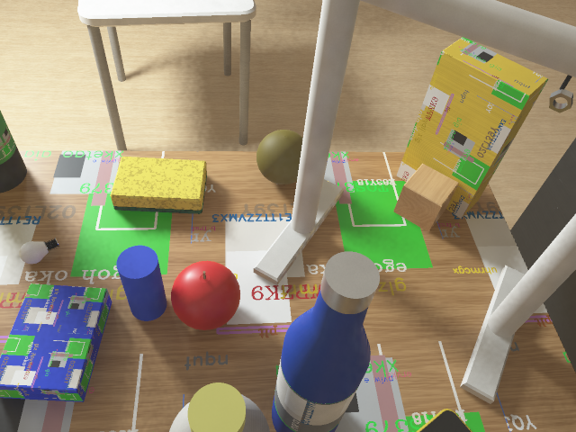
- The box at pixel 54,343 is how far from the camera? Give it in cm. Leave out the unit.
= 43.7
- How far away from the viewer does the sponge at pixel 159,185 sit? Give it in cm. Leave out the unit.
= 56.8
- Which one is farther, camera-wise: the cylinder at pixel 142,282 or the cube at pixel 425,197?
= cube
